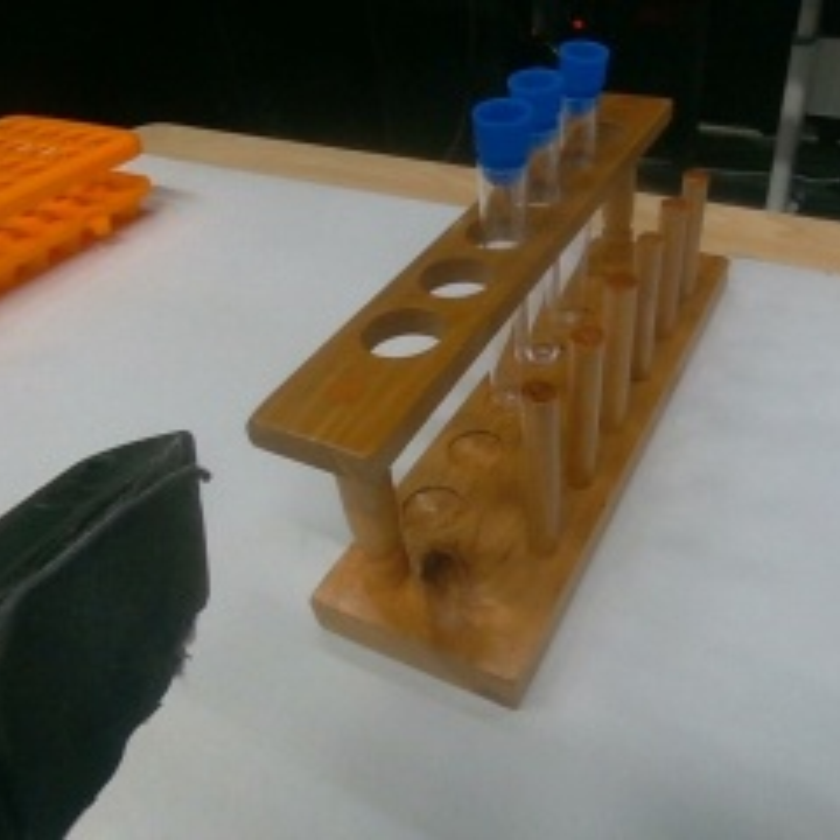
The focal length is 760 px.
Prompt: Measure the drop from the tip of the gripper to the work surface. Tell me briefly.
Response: To bring its tips level with the work surface, the hand must descend 11.6 cm.

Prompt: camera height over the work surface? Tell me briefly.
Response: The camera is 19.5 cm above the work surface.

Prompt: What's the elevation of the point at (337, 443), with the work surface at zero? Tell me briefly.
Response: Relative to the work surface, the height of the point at (337, 443) is 8.5 cm.

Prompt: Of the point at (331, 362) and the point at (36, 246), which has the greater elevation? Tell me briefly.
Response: The one that's higher is the point at (331, 362).

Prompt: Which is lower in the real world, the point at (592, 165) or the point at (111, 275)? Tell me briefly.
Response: Of the point at (592, 165) and the point at (111, 275), the point at (111, 275) is lower.

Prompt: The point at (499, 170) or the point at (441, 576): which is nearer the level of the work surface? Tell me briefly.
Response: The one that's lower is the point at (441, 576).

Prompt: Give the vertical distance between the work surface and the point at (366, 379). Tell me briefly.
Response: Relative to the work surface, the height of the point at (366, 379) is 8.5 cm.

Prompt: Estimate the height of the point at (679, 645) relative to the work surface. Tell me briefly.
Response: Measured up from the work surface, the point at (679, 645) is at 0.0 cm.

